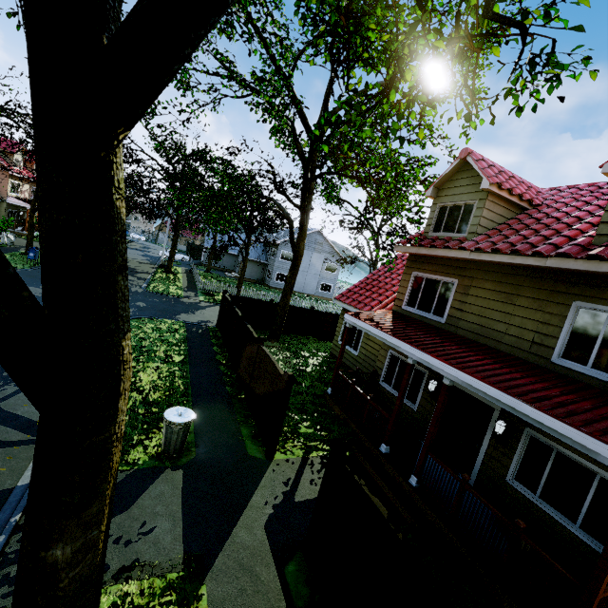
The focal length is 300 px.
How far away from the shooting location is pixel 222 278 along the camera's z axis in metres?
38.4

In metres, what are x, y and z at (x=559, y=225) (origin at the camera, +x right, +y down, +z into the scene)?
(6.45, -1.98, 7.69)

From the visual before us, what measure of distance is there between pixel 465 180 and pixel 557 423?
7.65m

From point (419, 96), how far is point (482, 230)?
5711 millimetres

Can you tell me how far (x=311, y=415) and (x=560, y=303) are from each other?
7417 mm

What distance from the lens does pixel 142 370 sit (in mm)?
10609

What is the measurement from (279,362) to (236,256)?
130 feet

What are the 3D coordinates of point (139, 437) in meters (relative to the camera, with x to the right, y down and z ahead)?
(-3.92, 3.17, 7.22)

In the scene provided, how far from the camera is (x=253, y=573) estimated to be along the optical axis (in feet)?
15.9

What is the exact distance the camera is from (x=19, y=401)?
7.60 meters

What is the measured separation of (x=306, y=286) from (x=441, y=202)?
33455 millimetres

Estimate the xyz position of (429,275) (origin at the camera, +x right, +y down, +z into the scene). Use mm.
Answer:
(4273, -984, 10320)

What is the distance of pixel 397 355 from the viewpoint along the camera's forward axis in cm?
1105

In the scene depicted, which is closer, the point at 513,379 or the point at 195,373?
the point at 513,379

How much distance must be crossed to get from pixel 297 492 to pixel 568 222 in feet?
30.4

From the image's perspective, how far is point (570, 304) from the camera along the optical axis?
6.61 m

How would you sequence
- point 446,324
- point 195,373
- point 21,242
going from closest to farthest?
1. point 446,324
2. point 195,373
3. point 21,242

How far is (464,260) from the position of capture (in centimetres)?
922

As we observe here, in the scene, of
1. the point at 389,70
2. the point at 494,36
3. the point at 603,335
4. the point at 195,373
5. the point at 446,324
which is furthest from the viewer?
the point at 195,373

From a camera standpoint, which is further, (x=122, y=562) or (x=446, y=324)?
(x=446, y=324)

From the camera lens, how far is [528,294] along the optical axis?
24.3 feet

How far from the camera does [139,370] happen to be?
10531 millimetres

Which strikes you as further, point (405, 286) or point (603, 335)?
point (405, 286)
